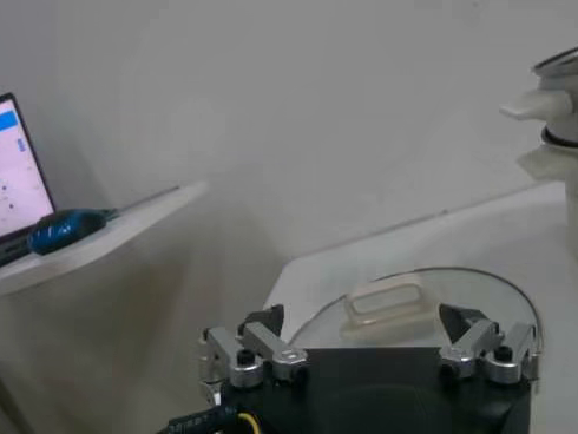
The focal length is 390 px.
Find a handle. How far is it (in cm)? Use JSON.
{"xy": [418, 304], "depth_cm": 40.4}
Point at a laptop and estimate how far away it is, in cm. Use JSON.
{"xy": [6, 201], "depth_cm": 70.6}
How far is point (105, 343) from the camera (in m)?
0.91
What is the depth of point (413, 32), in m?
0.64
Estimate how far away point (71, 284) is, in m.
0.87
